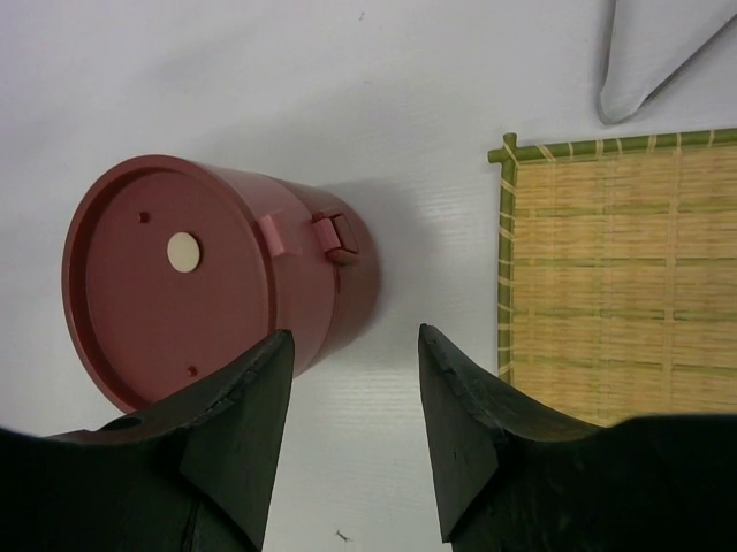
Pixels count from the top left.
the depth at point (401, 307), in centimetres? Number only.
36.0

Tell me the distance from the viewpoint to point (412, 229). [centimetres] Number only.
35.1

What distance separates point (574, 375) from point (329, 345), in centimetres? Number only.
16.7

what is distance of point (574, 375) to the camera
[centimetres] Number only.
30.9

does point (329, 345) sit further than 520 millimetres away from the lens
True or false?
false

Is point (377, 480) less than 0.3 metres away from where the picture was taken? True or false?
false

